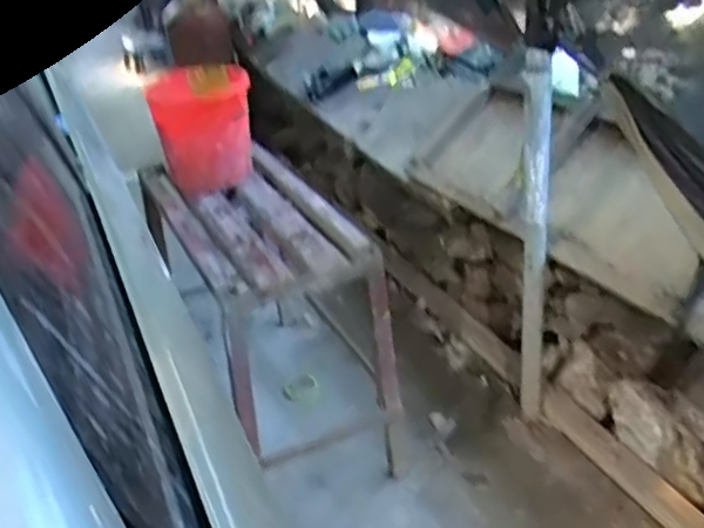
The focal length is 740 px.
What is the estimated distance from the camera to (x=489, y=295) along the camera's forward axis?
2.159 metres

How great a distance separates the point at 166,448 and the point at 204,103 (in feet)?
3.921

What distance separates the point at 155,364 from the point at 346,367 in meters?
1.458

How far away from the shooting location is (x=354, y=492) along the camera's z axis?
179.9 centimetres

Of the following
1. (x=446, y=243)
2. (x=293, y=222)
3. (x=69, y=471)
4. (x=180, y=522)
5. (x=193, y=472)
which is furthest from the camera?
(x=446, y=243)

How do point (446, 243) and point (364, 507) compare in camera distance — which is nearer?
point (364, 507)

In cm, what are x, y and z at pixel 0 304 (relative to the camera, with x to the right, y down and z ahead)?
(-20.0, 2.3, 42.0)

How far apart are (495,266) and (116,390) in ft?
5.247

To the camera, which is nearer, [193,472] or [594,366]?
[193,472]

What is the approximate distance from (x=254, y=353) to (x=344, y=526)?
2.175 ft

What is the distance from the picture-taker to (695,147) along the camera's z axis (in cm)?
117.3

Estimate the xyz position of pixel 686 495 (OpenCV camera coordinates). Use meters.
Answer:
(0.723, 0.500, 1.596)

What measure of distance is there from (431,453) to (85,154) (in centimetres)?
109.4

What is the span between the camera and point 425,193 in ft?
6.951

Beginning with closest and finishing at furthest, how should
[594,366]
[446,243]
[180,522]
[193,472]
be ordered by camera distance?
1. [180,522]
2. [193,472]
3. [594,366]
4. [446,243]

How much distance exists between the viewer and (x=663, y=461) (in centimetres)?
164.6

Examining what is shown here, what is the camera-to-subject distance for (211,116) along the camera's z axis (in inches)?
65.91

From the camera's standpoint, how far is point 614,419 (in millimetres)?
1731

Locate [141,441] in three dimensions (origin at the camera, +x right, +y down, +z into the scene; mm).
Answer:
(-157, 132, 550)

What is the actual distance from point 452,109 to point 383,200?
530 millimetres

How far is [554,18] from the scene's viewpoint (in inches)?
53.67

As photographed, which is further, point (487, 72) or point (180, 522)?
point (487, 72)

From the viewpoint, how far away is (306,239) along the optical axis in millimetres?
1554
